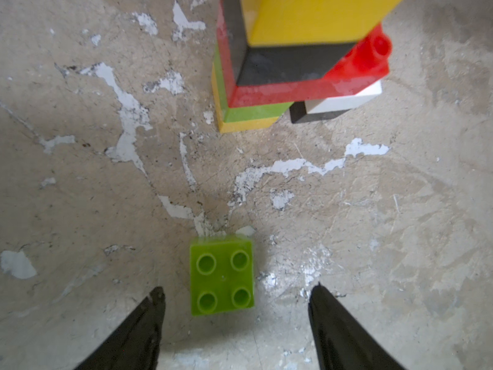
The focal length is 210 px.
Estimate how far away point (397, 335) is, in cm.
14.5
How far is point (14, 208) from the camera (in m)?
0.103
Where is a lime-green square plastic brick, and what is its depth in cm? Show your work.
Location: (221, 275)
Endpoints: (190, 275), (252, 274)
Span in pixels = sqrt((252 - 190)^2 + (275 - 274)^2) = 62 px
True span ≈ 3.1 cm
Depth = focal length * true span / span in pixels = 210 * 3.1 / 62 = 10.5 cm
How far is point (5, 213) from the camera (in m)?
0.102
